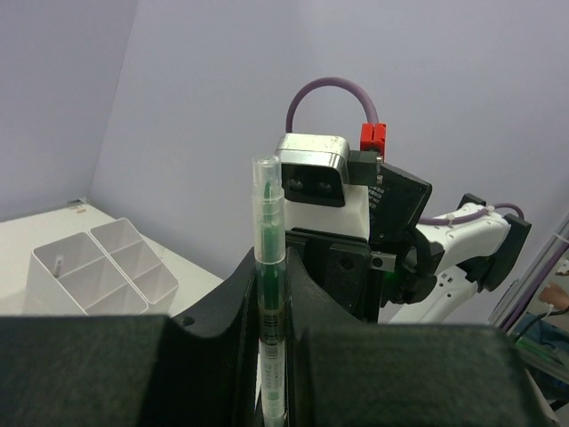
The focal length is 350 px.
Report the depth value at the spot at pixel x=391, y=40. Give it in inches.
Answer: 27.0 in
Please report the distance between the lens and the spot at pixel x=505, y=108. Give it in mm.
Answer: 659 mm
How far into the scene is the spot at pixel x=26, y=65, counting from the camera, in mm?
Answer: 626 mm
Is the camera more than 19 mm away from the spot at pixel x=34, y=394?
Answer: Yes
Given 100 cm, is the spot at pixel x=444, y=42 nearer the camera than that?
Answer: Yes
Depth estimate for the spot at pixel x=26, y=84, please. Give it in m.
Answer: 0.644 m
